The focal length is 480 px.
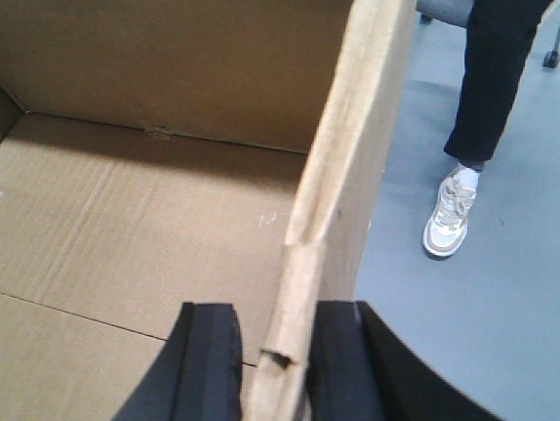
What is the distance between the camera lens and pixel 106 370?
290 mm

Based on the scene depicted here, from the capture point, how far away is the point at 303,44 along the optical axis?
263 millimetres

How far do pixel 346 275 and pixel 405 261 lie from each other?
0.926m

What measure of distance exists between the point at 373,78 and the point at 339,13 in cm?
14.2

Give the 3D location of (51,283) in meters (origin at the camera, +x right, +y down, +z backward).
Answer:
(-0.157, 0.050, -0.323)

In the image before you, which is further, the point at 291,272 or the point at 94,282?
the point at 94,282

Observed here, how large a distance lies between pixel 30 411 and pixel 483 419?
29.6cm

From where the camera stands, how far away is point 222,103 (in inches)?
12.60

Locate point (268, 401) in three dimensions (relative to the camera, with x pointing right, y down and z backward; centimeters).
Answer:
(-0.2, 3.6, -9.0)

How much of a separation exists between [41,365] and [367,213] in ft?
0.774

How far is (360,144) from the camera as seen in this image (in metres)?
0.116

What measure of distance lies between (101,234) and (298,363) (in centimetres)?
27.9

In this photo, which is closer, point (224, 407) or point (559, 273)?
point (224, 407)

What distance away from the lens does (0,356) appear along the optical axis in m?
0.303

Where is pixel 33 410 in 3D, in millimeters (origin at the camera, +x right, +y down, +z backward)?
(-149, 121, -285)

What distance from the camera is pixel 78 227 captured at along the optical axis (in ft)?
1.124

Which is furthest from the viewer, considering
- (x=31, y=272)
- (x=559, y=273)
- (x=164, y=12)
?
(x=559, y=273)

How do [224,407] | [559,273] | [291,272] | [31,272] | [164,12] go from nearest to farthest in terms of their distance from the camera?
[224,407] < [291,272] < [164,12] < [31,272] < [559,273]

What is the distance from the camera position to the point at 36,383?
0.957 ft

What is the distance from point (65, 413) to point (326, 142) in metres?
0.258

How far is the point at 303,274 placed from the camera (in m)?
0.101

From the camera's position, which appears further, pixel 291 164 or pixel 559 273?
pixel 559 273

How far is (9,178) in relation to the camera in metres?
0.376
